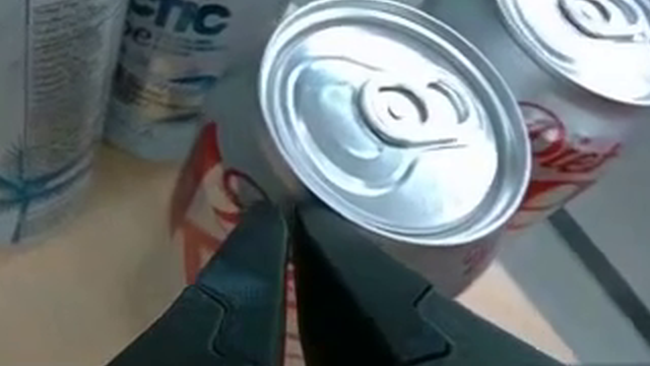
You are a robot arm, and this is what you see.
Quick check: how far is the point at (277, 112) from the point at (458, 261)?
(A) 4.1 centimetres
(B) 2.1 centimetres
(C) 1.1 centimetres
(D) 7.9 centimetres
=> A
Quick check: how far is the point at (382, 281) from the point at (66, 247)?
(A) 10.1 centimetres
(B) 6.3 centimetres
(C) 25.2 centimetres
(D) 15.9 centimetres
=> D
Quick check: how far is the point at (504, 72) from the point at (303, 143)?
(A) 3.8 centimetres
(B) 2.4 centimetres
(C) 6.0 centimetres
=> C
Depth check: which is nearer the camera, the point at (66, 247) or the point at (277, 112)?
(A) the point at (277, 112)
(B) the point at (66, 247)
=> A
